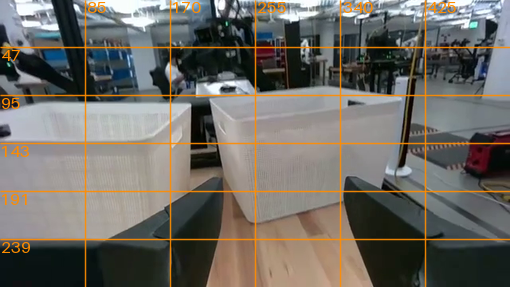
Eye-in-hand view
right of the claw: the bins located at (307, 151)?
yes
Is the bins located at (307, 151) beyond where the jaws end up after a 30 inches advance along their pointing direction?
no
